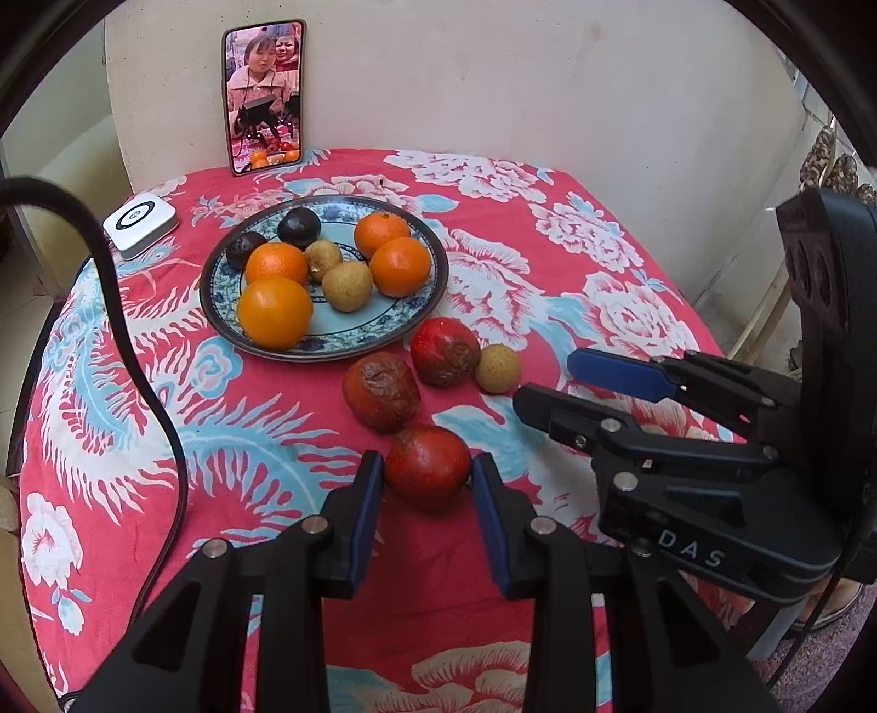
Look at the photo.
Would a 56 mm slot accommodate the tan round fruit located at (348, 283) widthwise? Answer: Yes
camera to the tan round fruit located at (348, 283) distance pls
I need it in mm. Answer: ~157 mm
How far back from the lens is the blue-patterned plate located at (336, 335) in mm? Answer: ~166 mm
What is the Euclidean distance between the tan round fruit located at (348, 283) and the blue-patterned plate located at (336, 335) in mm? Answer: ~27 mm
